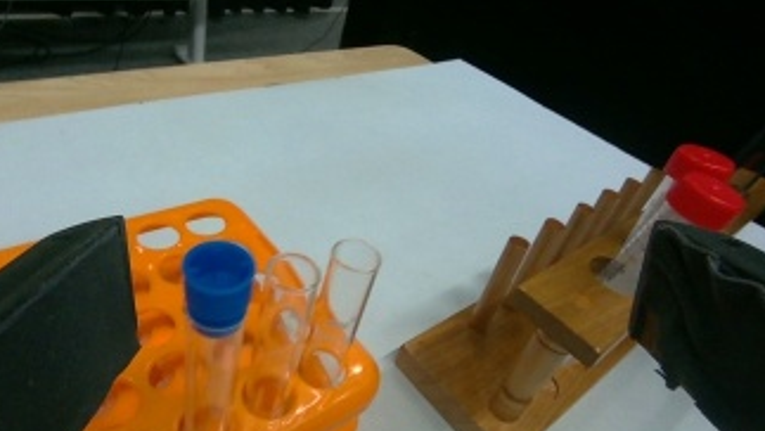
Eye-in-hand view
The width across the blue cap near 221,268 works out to 1.4 cm.
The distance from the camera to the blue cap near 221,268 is 11.8 cm.
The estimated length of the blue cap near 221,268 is 2.2 cm.
